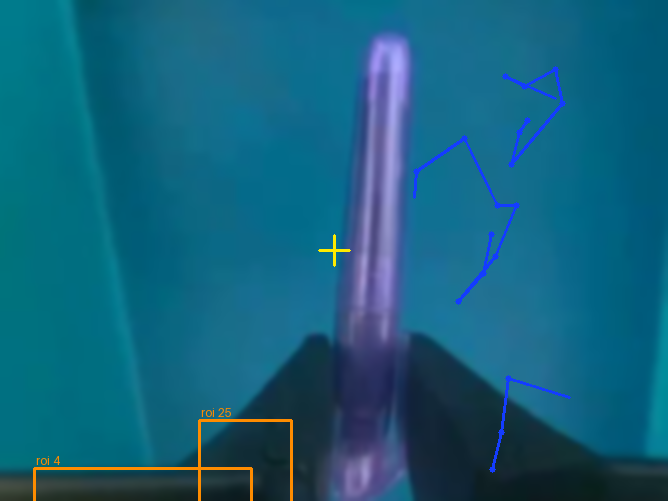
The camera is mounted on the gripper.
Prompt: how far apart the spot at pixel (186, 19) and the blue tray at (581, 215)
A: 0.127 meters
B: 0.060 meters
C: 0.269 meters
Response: A

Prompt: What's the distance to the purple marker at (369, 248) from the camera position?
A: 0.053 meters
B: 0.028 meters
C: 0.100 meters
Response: C

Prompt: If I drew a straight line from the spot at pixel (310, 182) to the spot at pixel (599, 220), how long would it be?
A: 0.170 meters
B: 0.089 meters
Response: B

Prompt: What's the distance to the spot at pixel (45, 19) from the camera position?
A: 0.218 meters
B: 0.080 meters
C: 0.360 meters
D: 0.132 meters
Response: D

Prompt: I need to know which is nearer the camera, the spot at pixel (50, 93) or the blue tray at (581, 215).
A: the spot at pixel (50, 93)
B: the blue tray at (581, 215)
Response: A

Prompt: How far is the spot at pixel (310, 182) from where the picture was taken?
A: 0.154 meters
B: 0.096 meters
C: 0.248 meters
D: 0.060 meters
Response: A

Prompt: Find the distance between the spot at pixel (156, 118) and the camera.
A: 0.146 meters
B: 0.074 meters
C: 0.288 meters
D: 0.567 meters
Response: A

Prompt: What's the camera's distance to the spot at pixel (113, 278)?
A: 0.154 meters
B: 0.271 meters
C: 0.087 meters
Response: A

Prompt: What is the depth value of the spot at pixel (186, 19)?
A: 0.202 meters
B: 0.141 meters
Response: B

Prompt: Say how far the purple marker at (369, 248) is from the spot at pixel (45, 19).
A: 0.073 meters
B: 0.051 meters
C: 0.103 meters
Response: C

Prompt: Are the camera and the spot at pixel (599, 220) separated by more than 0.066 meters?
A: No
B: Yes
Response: B

